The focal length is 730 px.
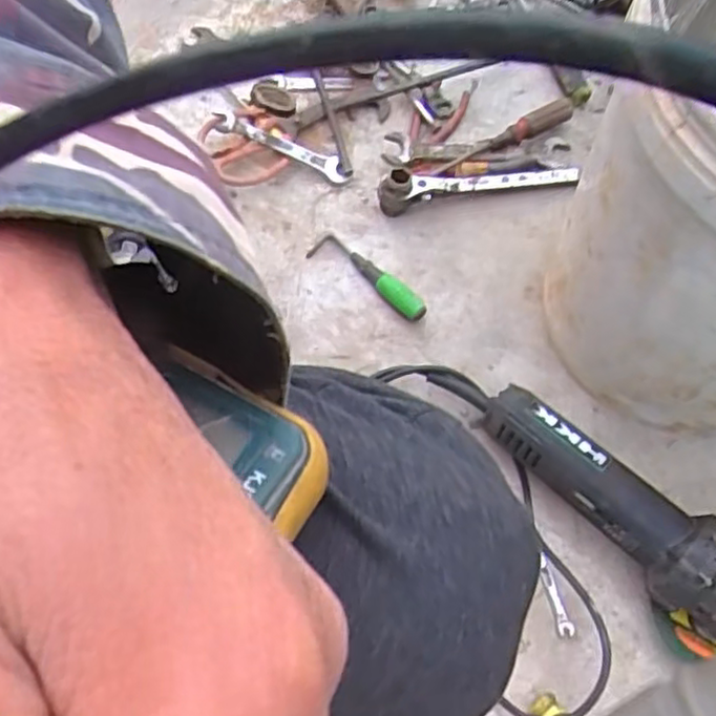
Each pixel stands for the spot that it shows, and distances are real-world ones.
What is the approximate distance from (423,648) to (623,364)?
1.428 ft

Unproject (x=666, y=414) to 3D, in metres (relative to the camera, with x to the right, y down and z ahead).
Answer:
(0.273, 0.050, 0.649)

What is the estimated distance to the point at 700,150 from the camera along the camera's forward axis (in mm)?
397

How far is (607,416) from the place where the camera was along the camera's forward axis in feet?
2.267

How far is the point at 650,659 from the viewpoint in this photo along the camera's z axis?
23.72 inches

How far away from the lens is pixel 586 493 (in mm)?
607

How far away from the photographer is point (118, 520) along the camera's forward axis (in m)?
0.093

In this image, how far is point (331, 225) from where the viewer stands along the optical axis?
2.513ft

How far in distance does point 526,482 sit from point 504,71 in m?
0.442

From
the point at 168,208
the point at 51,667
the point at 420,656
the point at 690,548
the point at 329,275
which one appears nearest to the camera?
the point at 51,667

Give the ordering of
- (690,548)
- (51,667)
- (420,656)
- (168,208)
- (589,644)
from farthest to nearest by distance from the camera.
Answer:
(589,644)
(690,548)
(420,656)
(168,208)
(51,667)

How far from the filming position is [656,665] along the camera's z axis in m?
0.597

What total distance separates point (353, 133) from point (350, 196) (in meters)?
0.082

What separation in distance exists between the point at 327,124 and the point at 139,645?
77.3 cm

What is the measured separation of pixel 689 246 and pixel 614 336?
5.92 inches

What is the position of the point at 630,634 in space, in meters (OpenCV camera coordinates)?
(0.228, 0.232, 0.613)

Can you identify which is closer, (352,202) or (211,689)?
(211,689)

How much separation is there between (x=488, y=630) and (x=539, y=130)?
64.9cm

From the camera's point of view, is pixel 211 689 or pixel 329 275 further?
pixel 329 275

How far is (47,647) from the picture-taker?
0.277 ft

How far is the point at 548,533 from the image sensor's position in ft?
2.140

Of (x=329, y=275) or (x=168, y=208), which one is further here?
(x=329, y=275)

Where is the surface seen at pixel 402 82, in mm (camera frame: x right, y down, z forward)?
(48, -295, 784)
